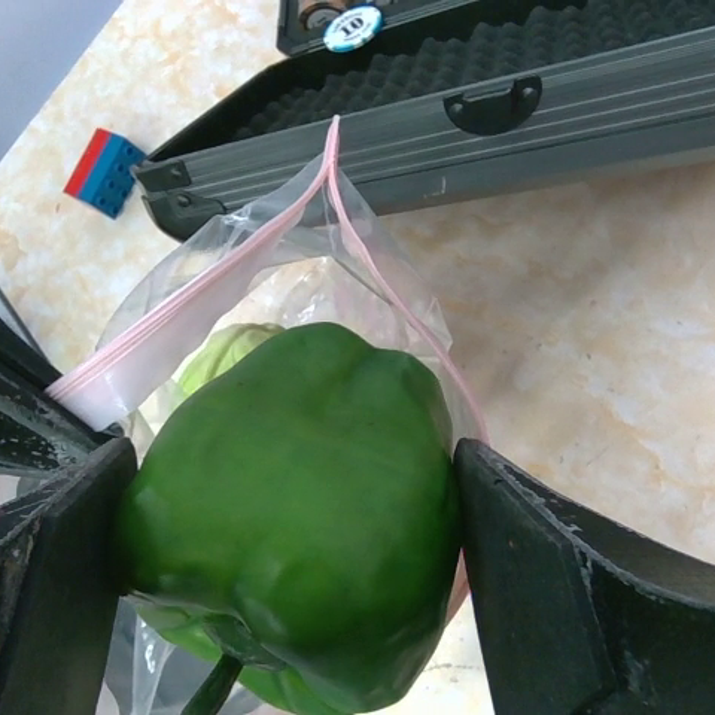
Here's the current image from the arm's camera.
What's the straight-line gap from fingertip to the green pepper located at [285, 532]?
Answer: 35 millimetres
